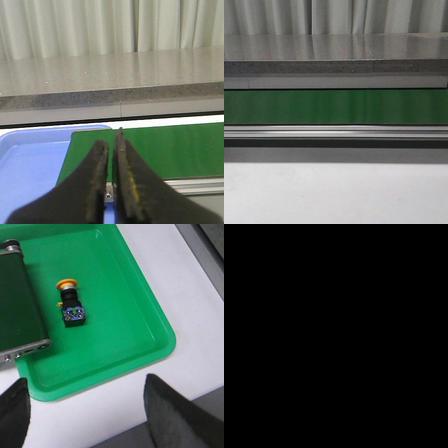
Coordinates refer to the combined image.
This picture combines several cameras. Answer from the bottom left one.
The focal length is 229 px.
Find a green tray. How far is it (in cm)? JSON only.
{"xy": [143, 324], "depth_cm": 42.5}
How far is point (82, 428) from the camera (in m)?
0.332
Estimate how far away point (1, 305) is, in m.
0.314
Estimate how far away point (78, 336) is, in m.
0.389
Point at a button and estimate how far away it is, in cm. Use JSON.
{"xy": [70, 303], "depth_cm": 37.6}
